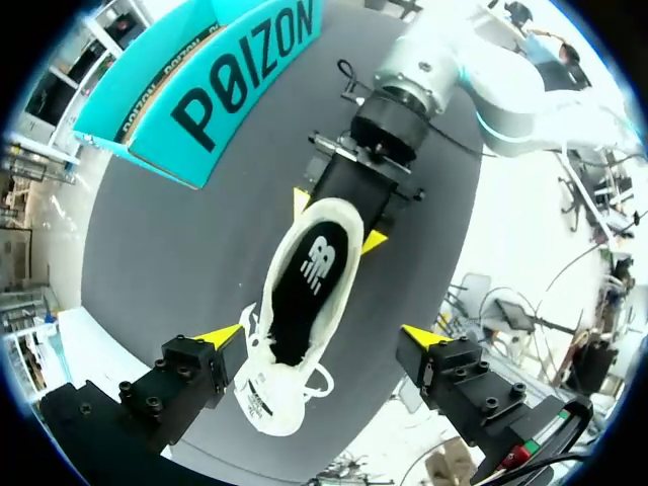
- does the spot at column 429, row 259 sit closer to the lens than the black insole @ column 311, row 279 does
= Nope
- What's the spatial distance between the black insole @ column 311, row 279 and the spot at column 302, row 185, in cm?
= 10.6
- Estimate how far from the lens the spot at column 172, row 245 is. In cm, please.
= 26.5
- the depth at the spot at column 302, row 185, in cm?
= 23.1
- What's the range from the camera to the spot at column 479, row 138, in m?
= 0.292
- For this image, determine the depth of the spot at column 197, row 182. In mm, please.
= 249
